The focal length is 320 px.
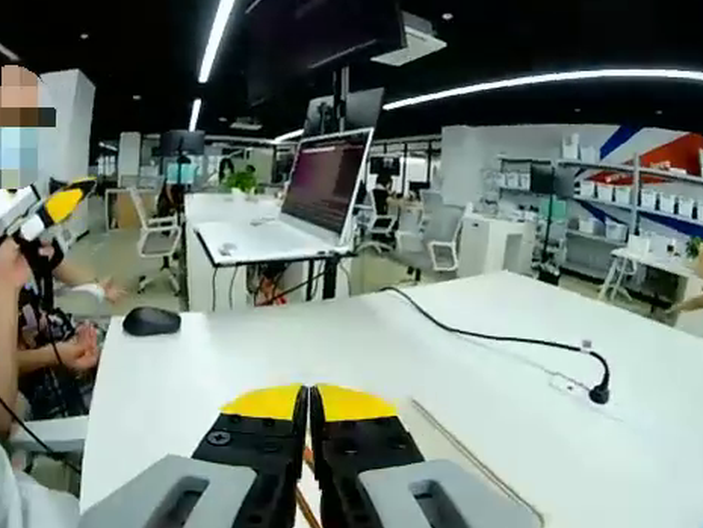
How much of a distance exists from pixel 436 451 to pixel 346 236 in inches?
16.67

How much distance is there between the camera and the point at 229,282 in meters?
1.965

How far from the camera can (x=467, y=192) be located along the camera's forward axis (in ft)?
17.757

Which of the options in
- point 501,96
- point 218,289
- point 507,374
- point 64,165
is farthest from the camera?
point 501,96

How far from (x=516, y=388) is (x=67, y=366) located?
2.360 feet

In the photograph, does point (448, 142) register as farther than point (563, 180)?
Yes

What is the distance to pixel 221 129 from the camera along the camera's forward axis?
15.809 feet

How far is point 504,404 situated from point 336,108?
2.391ft

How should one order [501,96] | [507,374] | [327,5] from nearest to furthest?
[507,374] < [327,5] < [501,96]

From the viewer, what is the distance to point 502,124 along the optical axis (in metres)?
4.726

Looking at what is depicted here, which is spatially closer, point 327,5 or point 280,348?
point 280,348

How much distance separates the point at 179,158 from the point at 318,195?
372.9cm

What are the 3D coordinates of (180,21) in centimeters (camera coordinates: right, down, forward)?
(-178.7, -264.8, 236.3)

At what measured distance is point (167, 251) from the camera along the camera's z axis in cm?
217.2

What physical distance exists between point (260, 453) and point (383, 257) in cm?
394.7

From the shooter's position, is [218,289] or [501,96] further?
[501,96]

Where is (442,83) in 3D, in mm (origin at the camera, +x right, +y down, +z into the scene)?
(1407, -2573, 4008)

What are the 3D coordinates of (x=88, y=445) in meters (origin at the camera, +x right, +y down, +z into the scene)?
(-0.241, 0.185, 0.190)

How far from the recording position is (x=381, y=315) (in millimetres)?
619

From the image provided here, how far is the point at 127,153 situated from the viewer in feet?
14.017

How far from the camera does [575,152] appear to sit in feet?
12.704

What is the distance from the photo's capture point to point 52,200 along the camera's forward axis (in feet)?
0.737

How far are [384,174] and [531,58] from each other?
2.830 m
